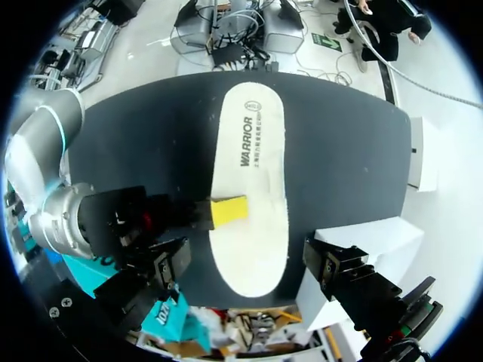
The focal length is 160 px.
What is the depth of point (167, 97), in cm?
26.9
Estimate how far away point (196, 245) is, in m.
0.355
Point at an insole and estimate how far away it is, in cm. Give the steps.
Location: (249, 246)
Opposite edges: (211, 189), (284, 189)
Size in pixels = 284 - 211 = 73 px
Physical size ≈ 7.1 cm
Distance = focal length · physical size / size in pixels = 160 · 7.1 / 73 = 15.6 cm
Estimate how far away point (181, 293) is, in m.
0.401
